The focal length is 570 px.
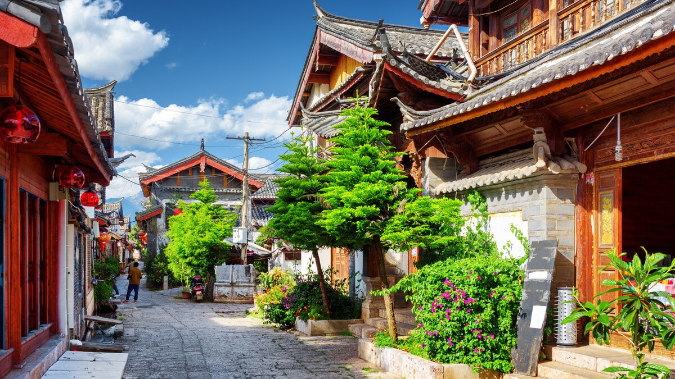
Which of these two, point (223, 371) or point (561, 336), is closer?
point (561, 336)

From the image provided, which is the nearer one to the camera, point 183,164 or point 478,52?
point 478,52

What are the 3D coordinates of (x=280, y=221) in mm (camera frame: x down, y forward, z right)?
(704, 12469, -1241)

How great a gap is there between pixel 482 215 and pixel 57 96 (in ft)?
21.2

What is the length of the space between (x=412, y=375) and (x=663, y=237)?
5.62 m

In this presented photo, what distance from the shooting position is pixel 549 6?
384 inches

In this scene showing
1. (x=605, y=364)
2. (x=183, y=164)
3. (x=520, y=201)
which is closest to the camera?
(x=605, y=364)

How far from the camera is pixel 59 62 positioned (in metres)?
4.22

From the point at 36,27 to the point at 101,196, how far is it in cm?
1792

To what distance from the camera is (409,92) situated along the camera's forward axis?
34.6 feet

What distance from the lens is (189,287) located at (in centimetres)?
2486

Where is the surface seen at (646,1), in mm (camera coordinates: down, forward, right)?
(-2622, 7906, 4302)

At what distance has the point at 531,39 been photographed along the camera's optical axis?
10.0 metres

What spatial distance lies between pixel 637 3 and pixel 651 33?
3477 mm

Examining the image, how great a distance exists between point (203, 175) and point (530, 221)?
1180 inches

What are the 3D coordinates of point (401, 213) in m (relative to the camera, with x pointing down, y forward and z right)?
(0.37, 8.65, 0.97)

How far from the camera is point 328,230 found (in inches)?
363

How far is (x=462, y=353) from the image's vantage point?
7426 mm

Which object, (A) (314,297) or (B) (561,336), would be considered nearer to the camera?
(B) (561,336)

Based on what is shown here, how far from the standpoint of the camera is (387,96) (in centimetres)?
1127

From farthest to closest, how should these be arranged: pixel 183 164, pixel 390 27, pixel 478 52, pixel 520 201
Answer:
pixel 183 164 → pixel 390 27 → pixel 478 52 → pixel 520 201

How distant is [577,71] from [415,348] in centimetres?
439

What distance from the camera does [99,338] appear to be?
1209cm
